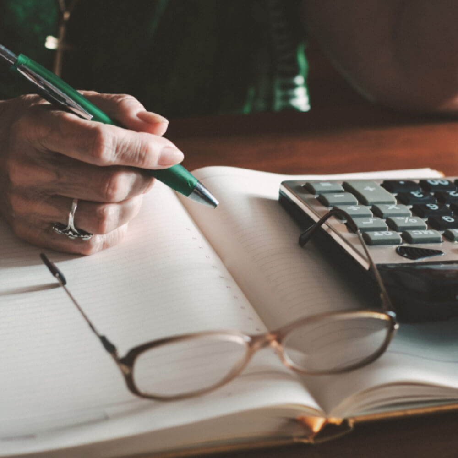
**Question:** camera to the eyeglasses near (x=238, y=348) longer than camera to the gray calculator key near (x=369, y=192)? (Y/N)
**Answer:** N

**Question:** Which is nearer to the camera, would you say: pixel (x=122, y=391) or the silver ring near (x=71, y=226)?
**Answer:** Pixel (x=122, y=391) sits closer.

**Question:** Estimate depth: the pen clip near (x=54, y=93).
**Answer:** Approximately 39.0 cm.

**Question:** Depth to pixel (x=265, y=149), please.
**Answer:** 57.4 cm or so.

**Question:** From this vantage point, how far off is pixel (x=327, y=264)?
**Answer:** About 39.3 cm.

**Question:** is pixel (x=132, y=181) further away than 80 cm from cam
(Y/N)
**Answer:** N

